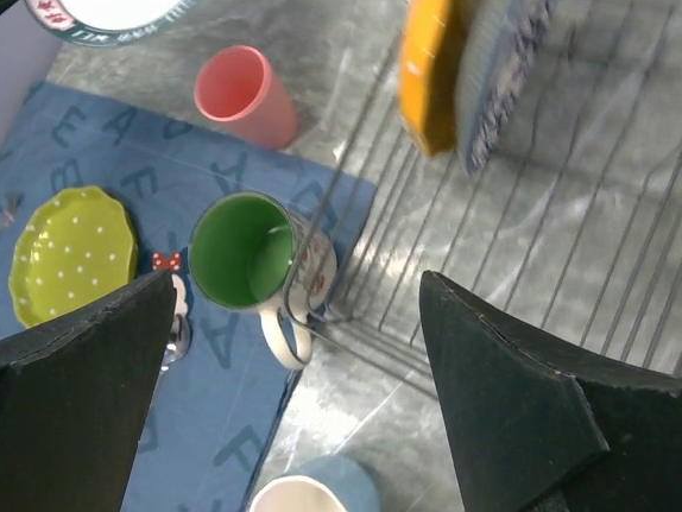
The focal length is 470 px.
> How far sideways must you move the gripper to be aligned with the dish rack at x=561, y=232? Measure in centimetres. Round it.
Just about 22 cm to the right.
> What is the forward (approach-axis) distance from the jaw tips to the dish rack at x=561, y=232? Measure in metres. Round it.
That'd be 0.18 m.
